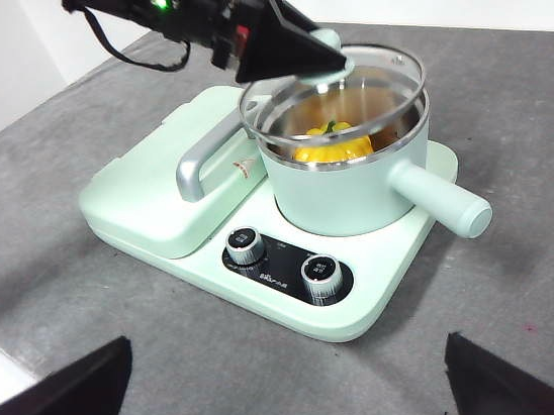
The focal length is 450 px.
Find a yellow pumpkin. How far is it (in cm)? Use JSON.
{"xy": [358, 146], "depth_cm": 36.8}
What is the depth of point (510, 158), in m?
0.528
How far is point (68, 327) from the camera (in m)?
0.488
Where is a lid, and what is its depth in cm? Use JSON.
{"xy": [280, 108], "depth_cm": 44.2}
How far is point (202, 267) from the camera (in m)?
0.432
